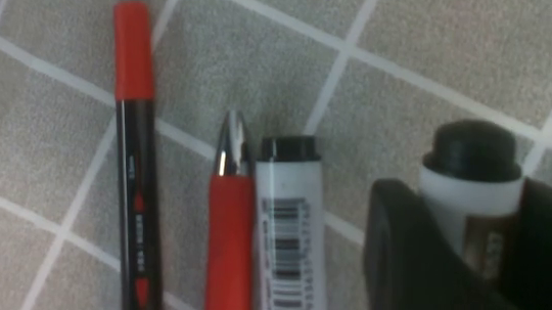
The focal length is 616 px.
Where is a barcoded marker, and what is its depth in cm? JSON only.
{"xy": [290, 251], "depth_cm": 14.2}
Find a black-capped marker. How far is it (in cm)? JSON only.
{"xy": [469, 169], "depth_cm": 10.2}
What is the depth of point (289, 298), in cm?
14.2
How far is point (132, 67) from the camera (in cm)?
16.3
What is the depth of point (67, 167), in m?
0.17
